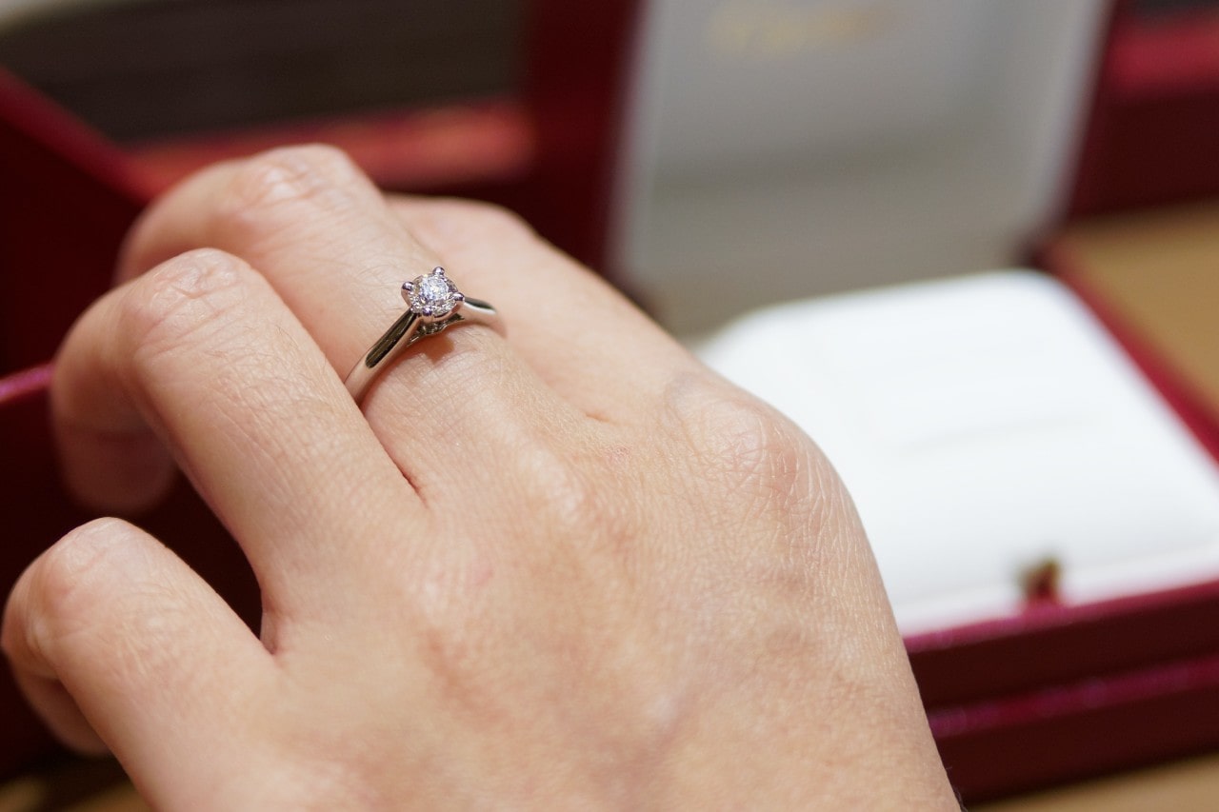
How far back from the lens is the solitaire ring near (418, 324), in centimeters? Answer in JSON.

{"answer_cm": 18.1}

